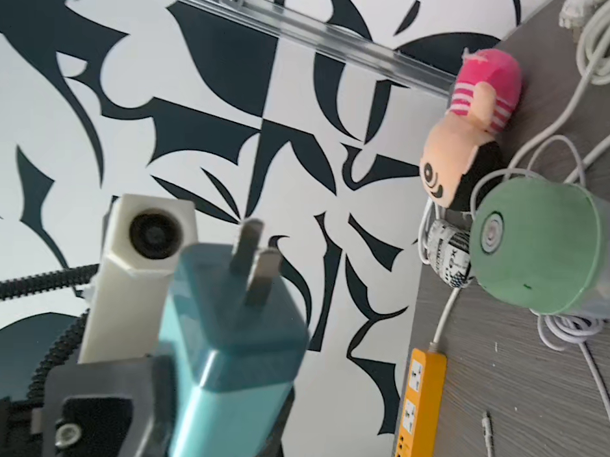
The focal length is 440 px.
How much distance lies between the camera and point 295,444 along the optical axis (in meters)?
0.713

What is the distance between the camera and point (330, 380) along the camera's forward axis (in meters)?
0.722

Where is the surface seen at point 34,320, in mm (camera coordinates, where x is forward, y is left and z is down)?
(689, 352, 118)

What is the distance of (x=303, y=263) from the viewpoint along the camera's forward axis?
2.401 feet

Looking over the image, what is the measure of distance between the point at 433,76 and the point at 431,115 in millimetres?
62

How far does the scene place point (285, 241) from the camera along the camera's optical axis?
732mm

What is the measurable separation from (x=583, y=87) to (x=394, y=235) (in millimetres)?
429

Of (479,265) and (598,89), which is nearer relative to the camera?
(479,265)

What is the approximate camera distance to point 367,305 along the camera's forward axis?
737mm

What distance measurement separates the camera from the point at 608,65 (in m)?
0.329

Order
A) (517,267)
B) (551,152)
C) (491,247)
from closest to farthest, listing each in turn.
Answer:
(517,267)
(491,247)
(551,152)

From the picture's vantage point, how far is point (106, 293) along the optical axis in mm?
208

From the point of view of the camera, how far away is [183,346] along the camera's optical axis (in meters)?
0.117

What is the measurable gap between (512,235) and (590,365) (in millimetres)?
136

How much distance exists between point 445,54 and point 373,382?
52.9 centimetres

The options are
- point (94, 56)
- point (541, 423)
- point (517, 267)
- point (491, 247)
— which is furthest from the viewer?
point (94, 56)

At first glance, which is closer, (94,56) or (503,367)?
(503,367)

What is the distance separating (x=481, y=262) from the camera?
0.288 meters

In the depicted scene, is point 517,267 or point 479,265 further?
point 479,265

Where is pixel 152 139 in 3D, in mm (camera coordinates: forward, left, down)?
(717, 213, -120)

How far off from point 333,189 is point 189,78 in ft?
0.868

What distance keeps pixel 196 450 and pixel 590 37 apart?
413 millimetres

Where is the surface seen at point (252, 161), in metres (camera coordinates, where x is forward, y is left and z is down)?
(0.734, 0.075, -0.097)
